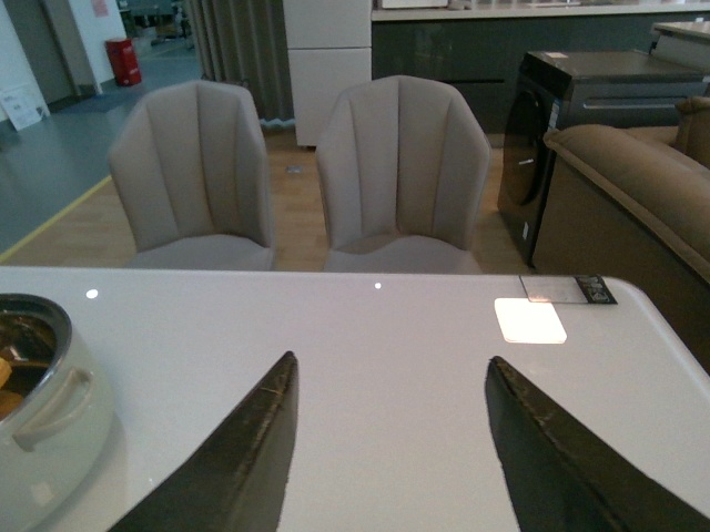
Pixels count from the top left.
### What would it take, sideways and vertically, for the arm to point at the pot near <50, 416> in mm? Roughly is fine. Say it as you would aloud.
Left: two hundred sixty-three millimetres / down: two hundred eighteen millimetres.

